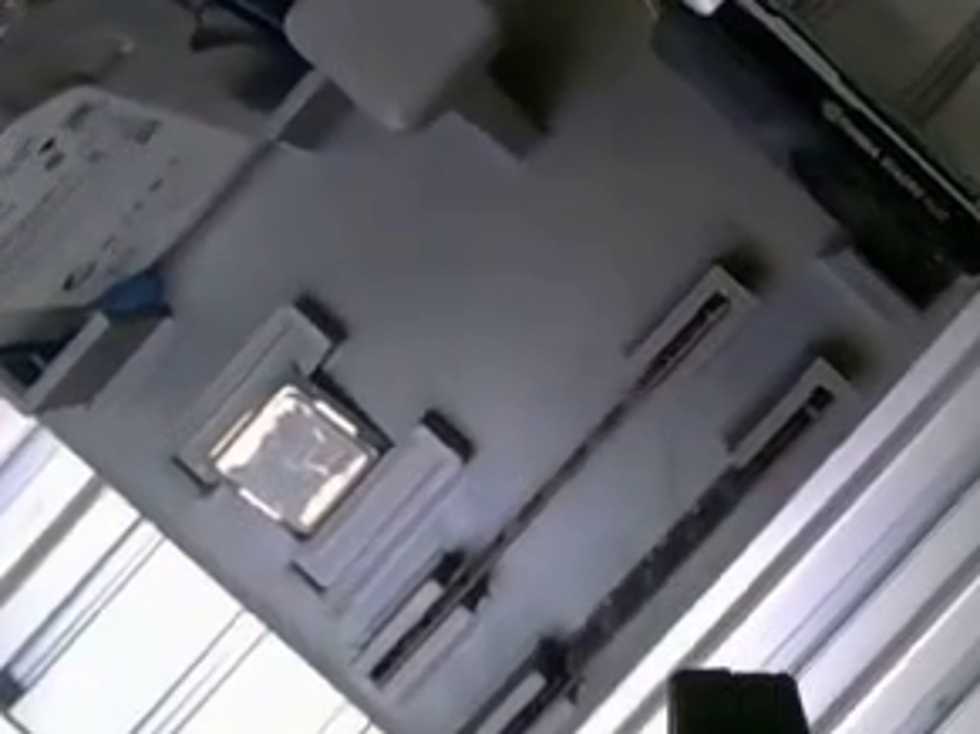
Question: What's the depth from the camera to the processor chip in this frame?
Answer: roughly 36 cm

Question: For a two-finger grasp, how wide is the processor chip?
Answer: roughly 3 cm

